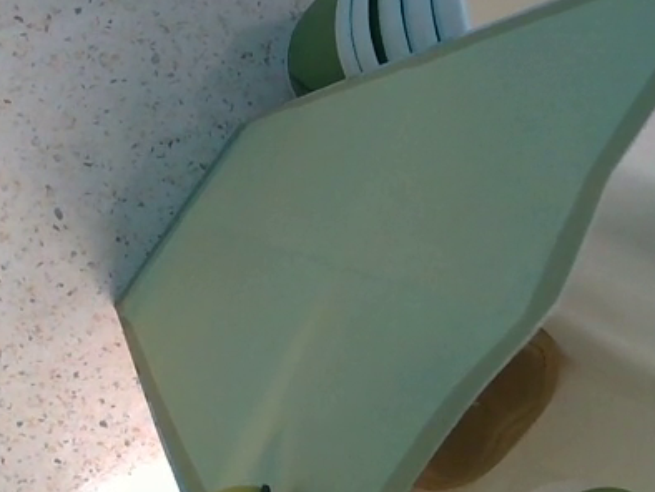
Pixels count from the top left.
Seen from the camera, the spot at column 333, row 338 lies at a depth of 110 millimeters.
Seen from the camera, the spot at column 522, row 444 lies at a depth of 225 millimeters.
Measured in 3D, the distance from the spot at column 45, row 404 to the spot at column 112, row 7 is 189 millimeters.
